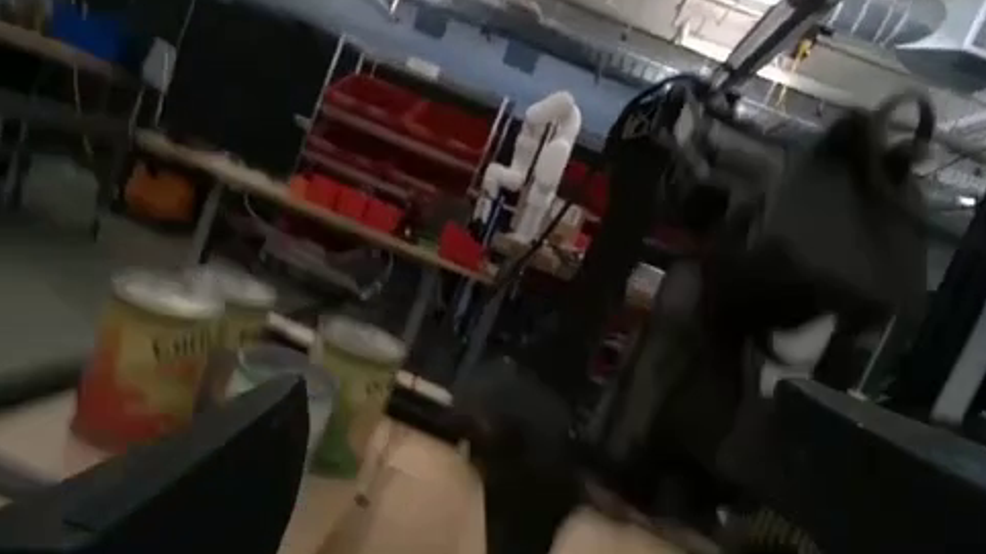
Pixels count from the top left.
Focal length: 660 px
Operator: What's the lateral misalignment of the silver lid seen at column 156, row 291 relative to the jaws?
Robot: 0.217 metres left.
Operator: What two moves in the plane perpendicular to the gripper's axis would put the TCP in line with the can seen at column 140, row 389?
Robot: 0.221 metres left, then 0.131 metres down.
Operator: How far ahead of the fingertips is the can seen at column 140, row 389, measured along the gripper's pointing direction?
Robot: 0.253 metres.
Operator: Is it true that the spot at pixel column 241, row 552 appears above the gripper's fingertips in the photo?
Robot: No.
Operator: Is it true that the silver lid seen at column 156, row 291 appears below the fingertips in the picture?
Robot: No.
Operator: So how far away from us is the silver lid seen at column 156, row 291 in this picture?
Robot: 0.406 metres.
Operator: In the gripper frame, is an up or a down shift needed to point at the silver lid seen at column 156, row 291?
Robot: Down.
